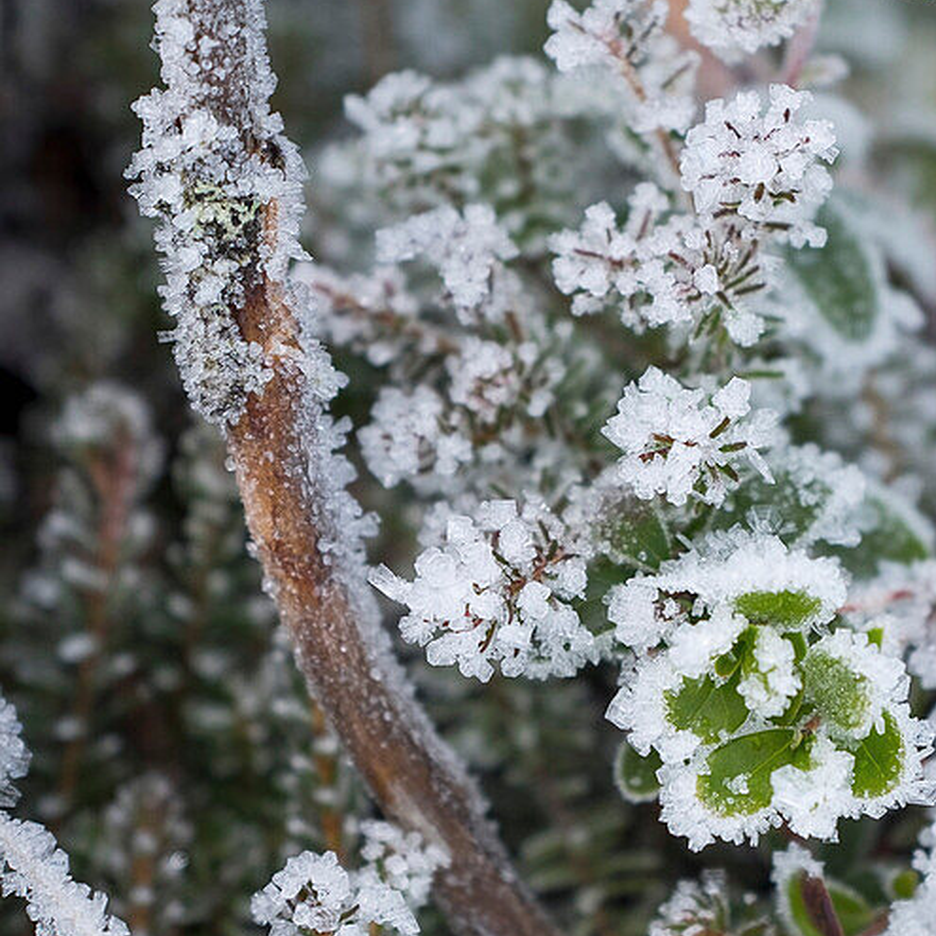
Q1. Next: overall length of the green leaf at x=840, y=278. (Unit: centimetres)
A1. I'd say 1.6 centimetres.

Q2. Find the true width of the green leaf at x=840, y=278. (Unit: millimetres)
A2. Probably around 9 millimetres.

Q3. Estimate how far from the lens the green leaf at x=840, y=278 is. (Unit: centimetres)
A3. About 27.3 centimetres.

